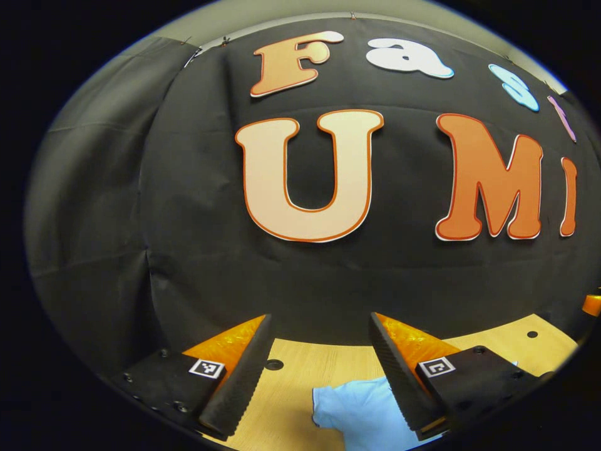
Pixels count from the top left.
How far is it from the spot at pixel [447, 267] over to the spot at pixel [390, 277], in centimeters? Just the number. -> 13.8
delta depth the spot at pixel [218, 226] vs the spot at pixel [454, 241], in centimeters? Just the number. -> 19.4
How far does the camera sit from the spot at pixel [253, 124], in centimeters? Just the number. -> 44.8
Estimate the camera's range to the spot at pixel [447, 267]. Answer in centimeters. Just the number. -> 34.4
